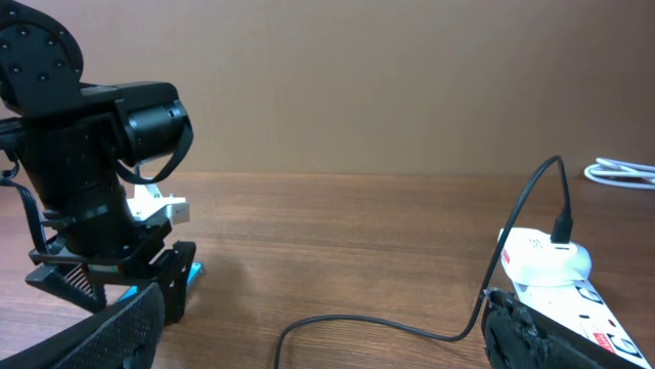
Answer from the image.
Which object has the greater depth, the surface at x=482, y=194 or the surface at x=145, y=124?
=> The surface at x=482, y=194.
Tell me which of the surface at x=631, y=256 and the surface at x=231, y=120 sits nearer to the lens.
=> The surface at x=631, y=256.
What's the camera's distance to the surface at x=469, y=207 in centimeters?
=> 50.1 centimetres.
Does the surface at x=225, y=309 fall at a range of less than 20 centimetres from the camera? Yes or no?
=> No.
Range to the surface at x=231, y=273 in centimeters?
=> 39.9 centimetres.
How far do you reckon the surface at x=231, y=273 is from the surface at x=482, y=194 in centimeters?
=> 40.2 centimetres.
